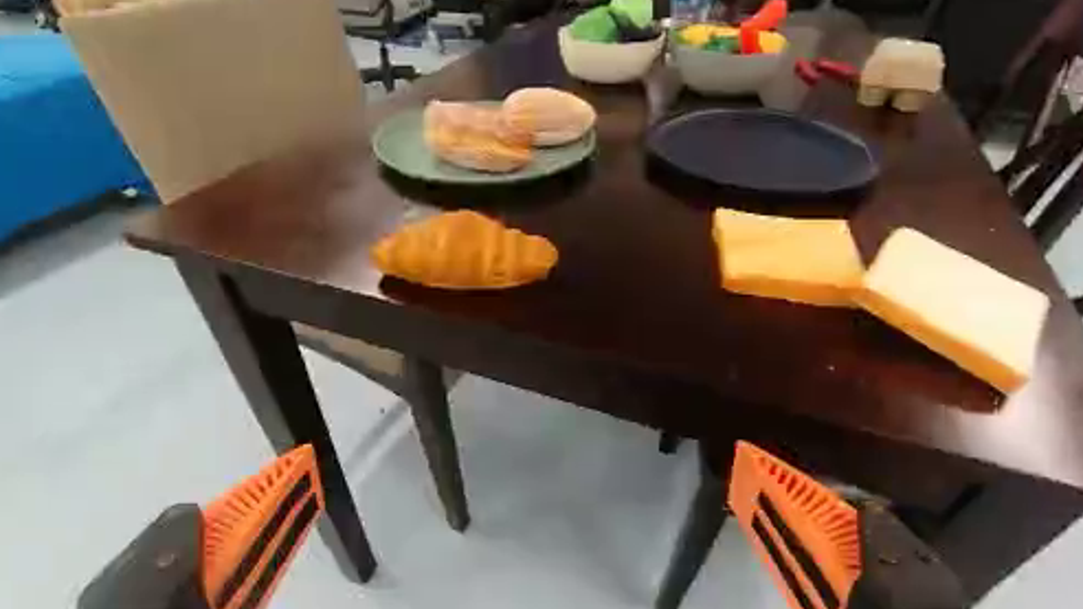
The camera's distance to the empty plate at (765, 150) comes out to 23.9 inches.
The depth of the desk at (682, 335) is 14.4 inches.
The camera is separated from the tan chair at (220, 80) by 32.1 inches.
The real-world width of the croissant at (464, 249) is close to 2.4 inches.
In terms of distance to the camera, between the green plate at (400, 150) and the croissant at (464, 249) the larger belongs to the green plate.
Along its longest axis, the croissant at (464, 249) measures 5.6 inches.
